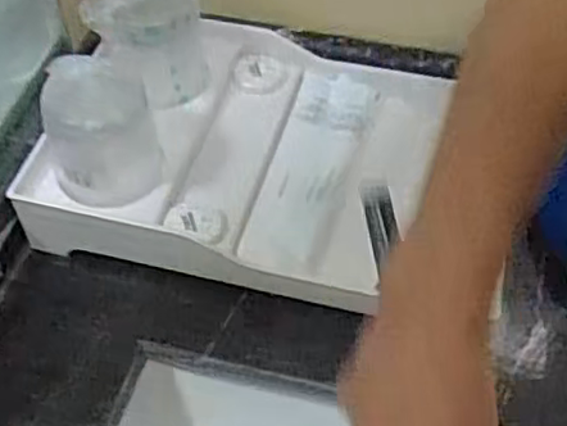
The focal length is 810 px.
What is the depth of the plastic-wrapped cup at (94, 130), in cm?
56.2
